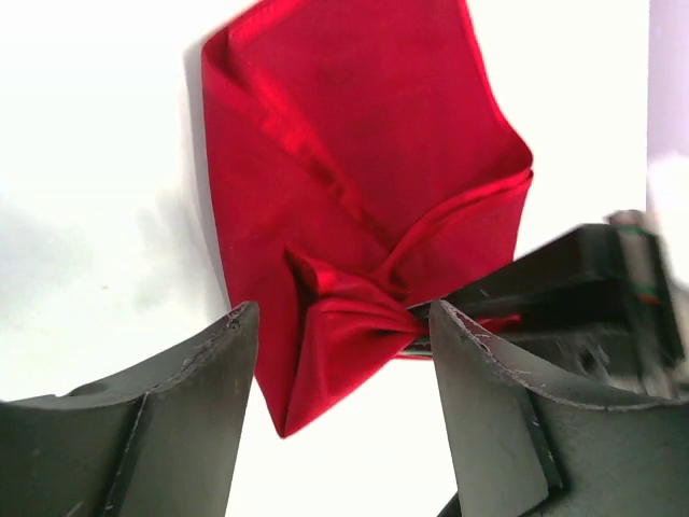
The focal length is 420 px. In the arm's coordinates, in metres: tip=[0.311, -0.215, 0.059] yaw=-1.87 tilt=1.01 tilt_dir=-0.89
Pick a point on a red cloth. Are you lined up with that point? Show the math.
Red cloth: pixel (369, 167)
Going straight down, the gripper lands at: (267, 293)
Gap right in the picture ≈ 0.069 m
Gap up in the picture ≈ 0.061 m
Picture right, in the arm's axes = (cos(yaw), sin(yaw)) = (cos(-1.87), sin(-1.87)) = (-0.295, -0.956)
Picture up, in the arm's axes = (-sin(yaw), cos(yaw)) = (0.956, -0.295)
Move = gap right · picture right + gap up · picture up = 0.069 · (-0.295, -0.956) + 0.061 · (0.956, -0.295) = (0.038, -0.084) m
Target = tip + move = (0.311, -0.215) + (0.038, -0.084) = (0.349, -0.299) m
Distance to move = √(0.038² + (-0.084)²) = 0.092 m
Lined up (within 0.02 m)? 0.092 ≥ 0.02, so no
